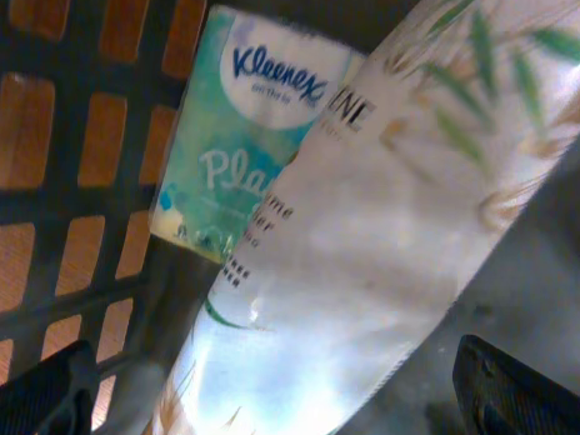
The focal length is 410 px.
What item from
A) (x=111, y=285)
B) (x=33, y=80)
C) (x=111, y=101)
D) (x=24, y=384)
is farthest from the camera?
(x=111, y=285)

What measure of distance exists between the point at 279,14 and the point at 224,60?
0.105 feet

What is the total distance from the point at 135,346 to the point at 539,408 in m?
0.144

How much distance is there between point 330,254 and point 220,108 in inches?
2.29

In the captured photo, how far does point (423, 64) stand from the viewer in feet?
0.258

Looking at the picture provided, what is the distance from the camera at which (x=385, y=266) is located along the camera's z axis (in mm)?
88

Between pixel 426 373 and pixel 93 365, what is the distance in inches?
4.09

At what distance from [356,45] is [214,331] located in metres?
0.097

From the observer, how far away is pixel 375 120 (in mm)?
83

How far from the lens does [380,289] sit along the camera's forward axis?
90 millimetres

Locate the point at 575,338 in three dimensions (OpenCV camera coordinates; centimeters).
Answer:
(8.4, 3.6, 12.1)

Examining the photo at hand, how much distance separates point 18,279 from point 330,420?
9.2 centimetres

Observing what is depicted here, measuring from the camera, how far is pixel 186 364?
0.385 feet

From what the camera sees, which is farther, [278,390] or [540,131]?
[278,390]

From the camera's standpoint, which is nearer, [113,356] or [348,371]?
[348,371]

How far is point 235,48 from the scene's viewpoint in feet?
0.384

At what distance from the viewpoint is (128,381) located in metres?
0.169

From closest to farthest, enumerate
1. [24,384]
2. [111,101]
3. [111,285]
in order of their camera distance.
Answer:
1. [24,384]
2. [111,101]
3. [111,285]

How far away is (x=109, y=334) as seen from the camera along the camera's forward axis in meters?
0.148

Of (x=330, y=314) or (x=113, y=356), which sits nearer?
(x=330, y=314)

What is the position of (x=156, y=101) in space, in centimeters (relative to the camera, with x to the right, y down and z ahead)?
(-4.2, -3.7, 12.8)

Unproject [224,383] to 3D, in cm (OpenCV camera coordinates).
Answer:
(-1.8, 4.5, 11.0)

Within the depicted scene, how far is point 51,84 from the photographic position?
0.316 feet
